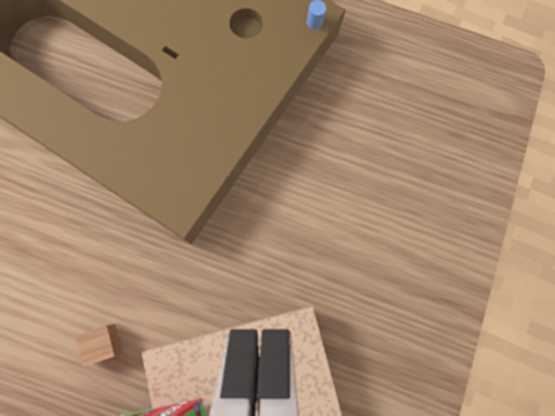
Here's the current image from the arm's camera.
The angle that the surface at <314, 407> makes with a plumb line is 90 degrees.
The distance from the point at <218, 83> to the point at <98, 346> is 16.7 cm.
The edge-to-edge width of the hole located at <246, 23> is 2.1 cm.
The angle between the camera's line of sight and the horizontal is 78 degrees.
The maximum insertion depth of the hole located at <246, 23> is 1.0 cm.
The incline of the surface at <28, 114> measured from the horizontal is 0 degrees.
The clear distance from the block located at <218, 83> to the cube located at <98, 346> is 6.4 cm.
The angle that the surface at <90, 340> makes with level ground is 0 degrees.
